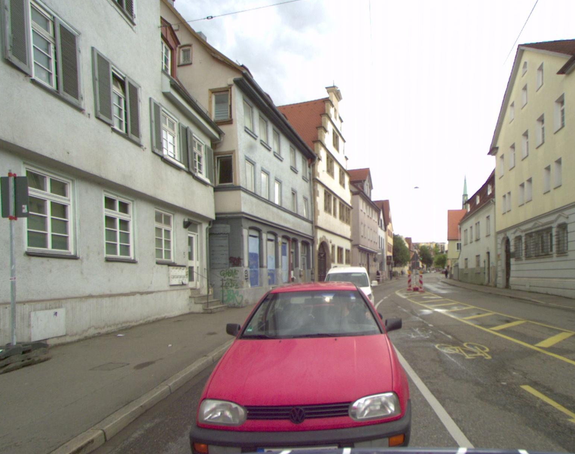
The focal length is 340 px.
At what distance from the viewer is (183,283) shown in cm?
1221

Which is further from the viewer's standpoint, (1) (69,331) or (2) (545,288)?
(2) (545,288)

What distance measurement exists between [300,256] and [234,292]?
24.5 feet

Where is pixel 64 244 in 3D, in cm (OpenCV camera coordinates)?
(-451, 44, 807)

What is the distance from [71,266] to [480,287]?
27.5 m

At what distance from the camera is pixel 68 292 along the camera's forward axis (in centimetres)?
784

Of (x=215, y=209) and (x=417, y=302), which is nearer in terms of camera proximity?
(x=215, y=209)

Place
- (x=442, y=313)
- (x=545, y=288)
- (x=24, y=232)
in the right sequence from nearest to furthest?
(x=24, y=232) → (x=442, y=313) → (x=545, y=288)

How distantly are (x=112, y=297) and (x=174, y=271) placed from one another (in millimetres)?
2847

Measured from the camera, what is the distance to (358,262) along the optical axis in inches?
1443

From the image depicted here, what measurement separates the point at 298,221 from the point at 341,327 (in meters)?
17.5

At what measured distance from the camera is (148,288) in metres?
10.4

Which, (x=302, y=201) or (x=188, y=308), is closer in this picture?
(x=188, y=308)

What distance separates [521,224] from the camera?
2020 cm

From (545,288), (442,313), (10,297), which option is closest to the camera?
(10,297)

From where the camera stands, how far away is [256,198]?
53.9 ft

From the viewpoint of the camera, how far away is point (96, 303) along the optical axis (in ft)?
27.6

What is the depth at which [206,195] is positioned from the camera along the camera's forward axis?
14156mm

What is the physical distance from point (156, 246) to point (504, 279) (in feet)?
78.2

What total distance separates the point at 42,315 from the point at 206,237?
7.49m

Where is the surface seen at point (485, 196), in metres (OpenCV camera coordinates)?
(19.65, -3.14, 31.83)

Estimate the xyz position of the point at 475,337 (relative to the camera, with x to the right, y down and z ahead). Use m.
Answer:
(4.55, 2.63, 7.34)

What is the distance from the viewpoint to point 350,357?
290 centimetres
